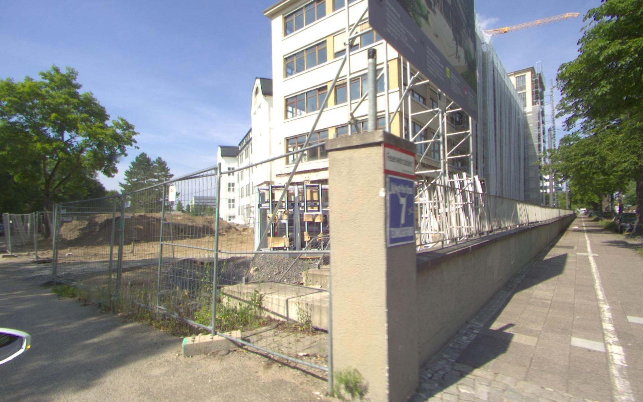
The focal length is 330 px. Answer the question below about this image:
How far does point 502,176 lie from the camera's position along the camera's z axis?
150ft

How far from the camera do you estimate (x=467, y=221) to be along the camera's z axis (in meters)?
4.77

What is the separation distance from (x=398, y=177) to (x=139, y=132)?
1068 inches

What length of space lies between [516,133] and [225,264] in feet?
203

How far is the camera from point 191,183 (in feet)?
14.1

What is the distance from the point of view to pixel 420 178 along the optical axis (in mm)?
2821

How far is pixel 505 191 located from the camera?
46.2 m

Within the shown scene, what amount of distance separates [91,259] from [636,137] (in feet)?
85.7

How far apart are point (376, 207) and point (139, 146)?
26853 mm

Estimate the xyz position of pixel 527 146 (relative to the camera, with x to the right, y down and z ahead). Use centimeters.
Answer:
(3993, -1137, 6373)

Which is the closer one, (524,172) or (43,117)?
(43,117)

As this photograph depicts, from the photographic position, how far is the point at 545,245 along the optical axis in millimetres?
13034

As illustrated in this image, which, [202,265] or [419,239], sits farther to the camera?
[202,265]

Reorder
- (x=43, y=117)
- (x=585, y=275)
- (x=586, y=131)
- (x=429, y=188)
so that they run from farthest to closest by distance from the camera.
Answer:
(x=43, y=117)
(x=586, y=131)
(x=585, y=275)
(x=429, y=188)

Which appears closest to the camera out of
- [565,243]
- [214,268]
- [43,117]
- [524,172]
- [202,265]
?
[214,268]

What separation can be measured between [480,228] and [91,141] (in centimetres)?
2409

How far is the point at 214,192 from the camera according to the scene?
3.82m

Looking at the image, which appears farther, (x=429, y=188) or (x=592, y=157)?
(x=592, y=157)

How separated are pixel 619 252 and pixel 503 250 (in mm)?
9481

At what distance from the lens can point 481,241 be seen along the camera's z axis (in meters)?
5.04

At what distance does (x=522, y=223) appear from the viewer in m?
9.22

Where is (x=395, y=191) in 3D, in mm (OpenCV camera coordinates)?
(527, -111, 2370)

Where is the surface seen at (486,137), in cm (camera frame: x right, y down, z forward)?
(1828, -740, 3649)
